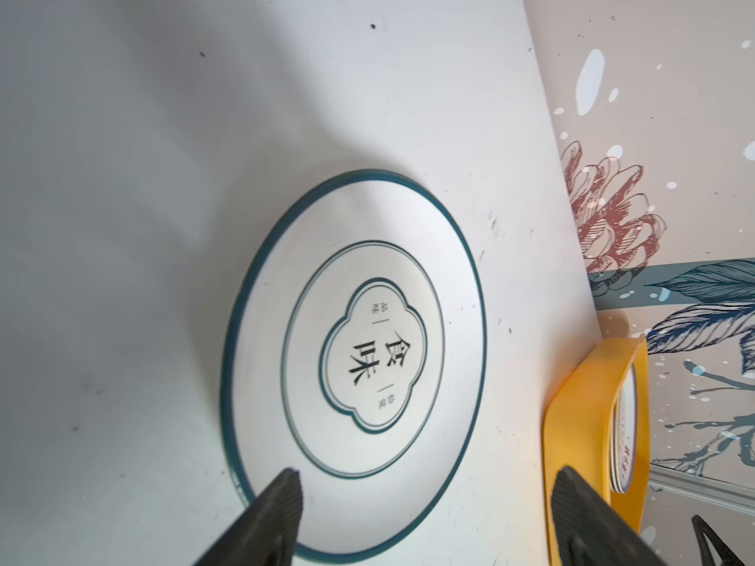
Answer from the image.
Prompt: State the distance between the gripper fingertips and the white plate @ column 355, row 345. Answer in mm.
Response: 95 mm.

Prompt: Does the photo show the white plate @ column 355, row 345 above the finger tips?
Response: Yes.

